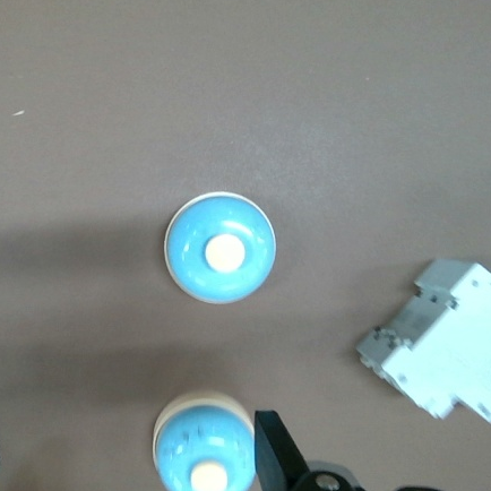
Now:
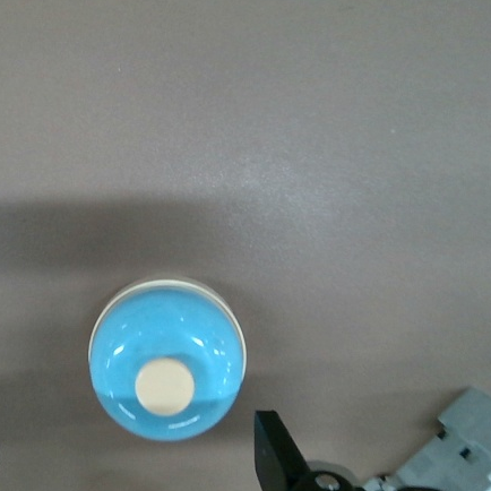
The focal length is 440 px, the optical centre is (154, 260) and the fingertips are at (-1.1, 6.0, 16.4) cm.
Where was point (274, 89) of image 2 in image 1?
[282, 56]
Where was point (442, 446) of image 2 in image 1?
[419, 300]
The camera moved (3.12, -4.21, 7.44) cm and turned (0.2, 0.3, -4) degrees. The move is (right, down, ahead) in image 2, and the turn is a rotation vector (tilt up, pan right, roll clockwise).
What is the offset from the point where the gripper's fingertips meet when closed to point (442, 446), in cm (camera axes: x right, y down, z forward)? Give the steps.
In image 1: (419, 300)
Lens distortion: small
With the camera's turn undone = (419, 300) rotated by (-0.2, -0.3, 4) degrees = (413, 320)
Parallax in y = 320 − 446 = -126 px
Pixels from centre = 320 − 260 = 60 px
Depth = (focal length × move down − pixels from centre × move ahead) ÷ parallax = (440 × (-4.21) − 60 × 7.44) ÷ (-126) = (-1852.4 − 446.4) ÷ (-126) = -2298.8 ÷ (-126) = 18.2 cm
Right of the camera ≈ 12.1 cm
Down from the camera ≈ 7.8 cm
Offset = (right, down, depth) − fingertips = (12.1, 7.8, 18.2) − (-1.1, 6.0, 16.4) = (13.2, 1.8, 1.8) cm
Would the fingertips close on that exact spot? no
